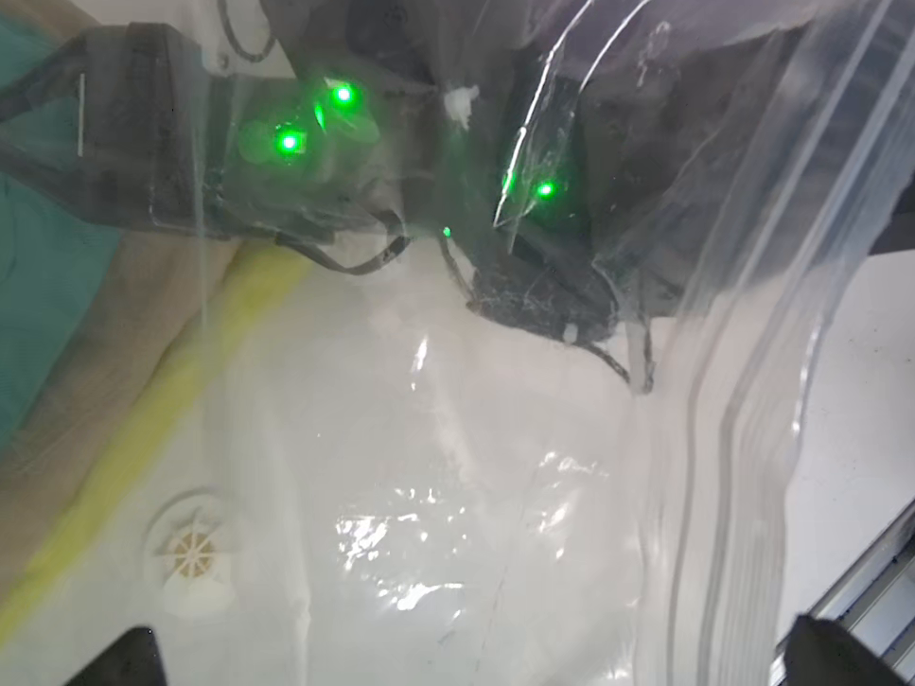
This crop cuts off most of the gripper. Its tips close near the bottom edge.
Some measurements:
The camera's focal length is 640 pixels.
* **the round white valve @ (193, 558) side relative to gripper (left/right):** Left
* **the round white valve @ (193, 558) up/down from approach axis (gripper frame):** Down: 17.2 cm
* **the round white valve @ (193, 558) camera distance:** 32.6 cm
